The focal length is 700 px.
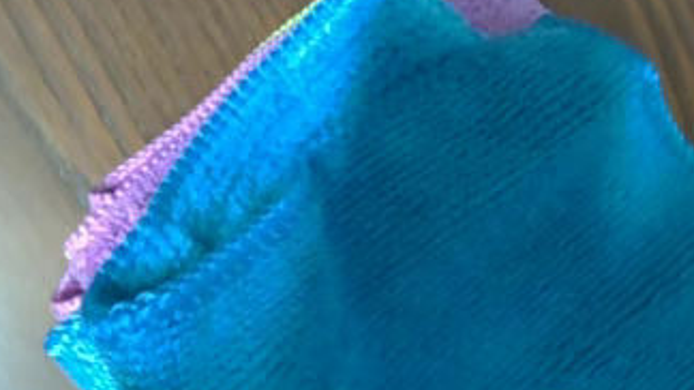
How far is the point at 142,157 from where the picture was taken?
0.197 metres

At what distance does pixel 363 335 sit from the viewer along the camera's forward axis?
12.7 centimetres

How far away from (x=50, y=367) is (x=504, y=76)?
5.75 inches

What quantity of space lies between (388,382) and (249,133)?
0.052 meters

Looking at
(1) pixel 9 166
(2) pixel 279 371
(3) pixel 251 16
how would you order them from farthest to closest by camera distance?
(3) pixel 251 16 → (1) pixel 9 166 → (2) pixel 279 371

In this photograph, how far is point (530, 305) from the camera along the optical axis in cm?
13.3

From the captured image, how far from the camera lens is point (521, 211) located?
132 millimetres

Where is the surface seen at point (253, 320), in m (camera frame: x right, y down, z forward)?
(-0.016, 0.021, 0.118)

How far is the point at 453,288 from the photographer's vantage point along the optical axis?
0.428 feet

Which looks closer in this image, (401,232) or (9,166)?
(401,232)

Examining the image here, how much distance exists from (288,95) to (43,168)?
97 millimetres

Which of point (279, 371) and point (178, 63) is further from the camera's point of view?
point (178, 63)

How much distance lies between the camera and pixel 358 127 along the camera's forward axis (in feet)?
0.430

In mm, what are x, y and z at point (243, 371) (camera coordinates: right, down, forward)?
(-17, 29, 115)

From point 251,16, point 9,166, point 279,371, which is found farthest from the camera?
point 251,16

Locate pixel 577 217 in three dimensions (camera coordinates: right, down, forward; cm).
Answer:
(4.4, 0.4, 13.4)

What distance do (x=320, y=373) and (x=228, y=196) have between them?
0.035 metres

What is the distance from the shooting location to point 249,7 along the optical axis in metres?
0.212

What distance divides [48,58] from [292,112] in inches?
3.95

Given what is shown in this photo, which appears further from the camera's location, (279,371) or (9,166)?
(9,166)

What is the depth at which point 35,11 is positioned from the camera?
0.632ft

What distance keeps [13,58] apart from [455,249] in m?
0.137

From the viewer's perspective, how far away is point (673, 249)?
0.454ft
